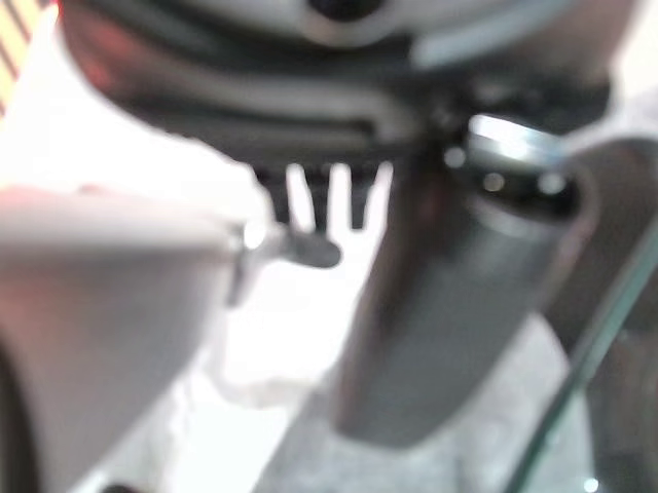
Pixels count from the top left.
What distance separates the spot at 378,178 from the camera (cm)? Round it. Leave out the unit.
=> 10
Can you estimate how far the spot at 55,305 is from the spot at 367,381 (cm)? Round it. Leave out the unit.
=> 8
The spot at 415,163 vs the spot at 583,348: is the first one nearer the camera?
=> yes
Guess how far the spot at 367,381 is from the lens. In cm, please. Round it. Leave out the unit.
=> 10
